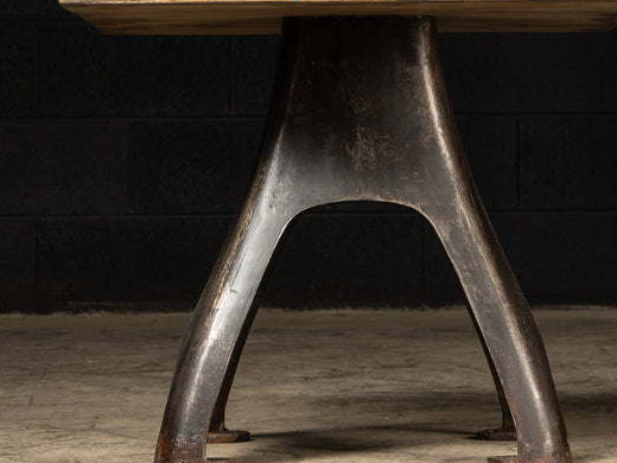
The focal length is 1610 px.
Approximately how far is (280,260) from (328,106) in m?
1.96

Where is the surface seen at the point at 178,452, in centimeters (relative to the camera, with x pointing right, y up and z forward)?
(-15, -25, 186)

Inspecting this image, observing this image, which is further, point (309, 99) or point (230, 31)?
point (230, 31)

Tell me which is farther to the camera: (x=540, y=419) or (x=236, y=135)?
(x=236, y=135)

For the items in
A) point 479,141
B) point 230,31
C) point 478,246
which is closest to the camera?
point 478,246

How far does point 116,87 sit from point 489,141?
0.88 m

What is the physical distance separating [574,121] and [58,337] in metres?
1.30

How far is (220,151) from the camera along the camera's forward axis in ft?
12.4

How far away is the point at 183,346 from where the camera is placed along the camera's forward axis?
189cm

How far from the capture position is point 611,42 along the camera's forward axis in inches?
148

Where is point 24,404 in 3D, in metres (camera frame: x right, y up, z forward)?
(-0.43, -0.26, 2.45)

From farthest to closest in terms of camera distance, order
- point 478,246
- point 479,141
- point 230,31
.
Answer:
point 479,141 > point 230,31 > point 478,246

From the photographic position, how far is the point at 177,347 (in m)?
3.18

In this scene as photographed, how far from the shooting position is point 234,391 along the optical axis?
256 centimetres

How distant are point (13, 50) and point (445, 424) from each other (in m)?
1.92

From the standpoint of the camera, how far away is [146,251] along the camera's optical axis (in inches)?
148

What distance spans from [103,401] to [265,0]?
997 millimetres

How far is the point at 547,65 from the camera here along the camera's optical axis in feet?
12.3

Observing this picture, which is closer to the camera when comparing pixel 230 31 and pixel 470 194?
pixel 470 194

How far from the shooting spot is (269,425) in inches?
87.7

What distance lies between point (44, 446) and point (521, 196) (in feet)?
6.30

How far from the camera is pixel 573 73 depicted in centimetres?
376

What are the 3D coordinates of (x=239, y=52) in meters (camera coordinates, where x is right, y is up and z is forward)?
(-0.16, 0.42, 3.76)
